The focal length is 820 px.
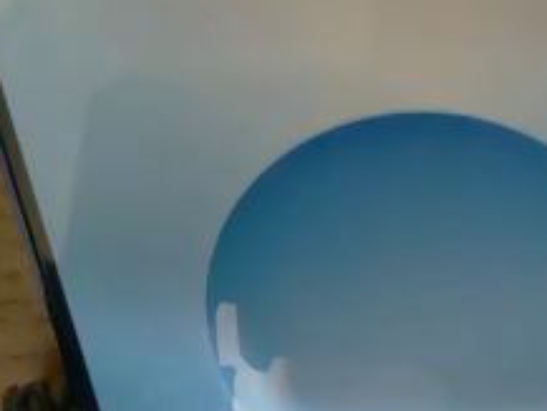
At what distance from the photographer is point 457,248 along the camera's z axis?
0.253 ft

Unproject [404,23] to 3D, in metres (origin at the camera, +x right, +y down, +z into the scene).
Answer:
(0.011, -0.016, 0.070)

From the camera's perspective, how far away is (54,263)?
0.088m

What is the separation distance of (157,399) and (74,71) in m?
0.035

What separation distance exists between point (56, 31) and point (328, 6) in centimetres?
2.4

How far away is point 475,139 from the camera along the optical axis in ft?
0.238

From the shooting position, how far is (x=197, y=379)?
0.294 feet

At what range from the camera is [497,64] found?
6.9 cm

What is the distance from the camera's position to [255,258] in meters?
0.082

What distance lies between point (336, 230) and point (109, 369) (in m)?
0.029

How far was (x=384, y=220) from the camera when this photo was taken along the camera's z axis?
78 mm

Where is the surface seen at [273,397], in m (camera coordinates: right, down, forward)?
(0.000, 0.020, 0.088)

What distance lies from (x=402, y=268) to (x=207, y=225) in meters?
0.019

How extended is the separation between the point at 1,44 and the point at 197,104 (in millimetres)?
18

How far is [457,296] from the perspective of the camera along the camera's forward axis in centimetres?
7.9

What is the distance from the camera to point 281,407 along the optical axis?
89 mm

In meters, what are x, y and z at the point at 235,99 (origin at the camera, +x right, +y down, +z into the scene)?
(-0.003, -0.010, 0.076)
